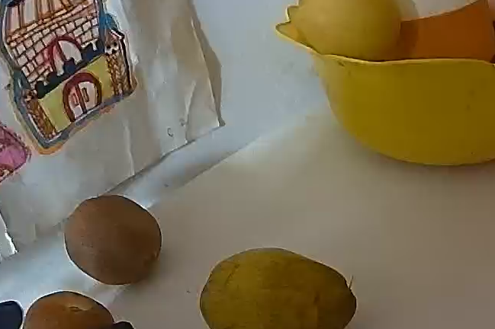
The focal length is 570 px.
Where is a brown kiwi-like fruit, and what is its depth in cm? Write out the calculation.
Location: (114, 237)
Opposite edges: (90, 276), (135, 203)
Apparent span = sqrt((135 - 90)^2 + (276 - 203)^2) = 86 px
Physical span: about 5.3 cm
Depth = focal length * physical span / apparent span = 570 * 5.3 / 86 = 35.1 cm
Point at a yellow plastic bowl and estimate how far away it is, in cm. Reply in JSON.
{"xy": [431, 110], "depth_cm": 30.5}
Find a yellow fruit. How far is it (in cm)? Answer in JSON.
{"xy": [346, 14], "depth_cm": 28.7}
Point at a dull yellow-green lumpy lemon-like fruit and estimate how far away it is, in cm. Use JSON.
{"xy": [270, 303], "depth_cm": 25.4}
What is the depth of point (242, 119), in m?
0.434
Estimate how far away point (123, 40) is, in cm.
34.7
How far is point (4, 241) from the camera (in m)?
0.349
